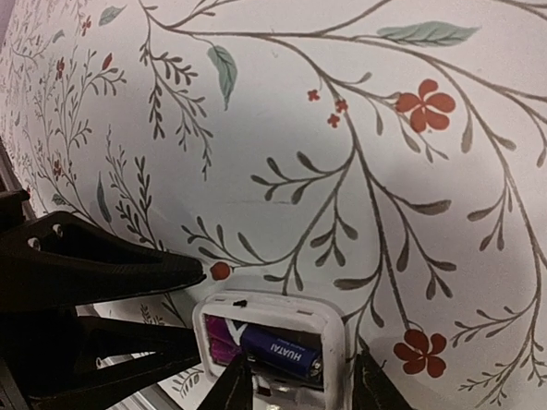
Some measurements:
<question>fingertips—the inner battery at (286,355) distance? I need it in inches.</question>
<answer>About 0.3 inches</answer>
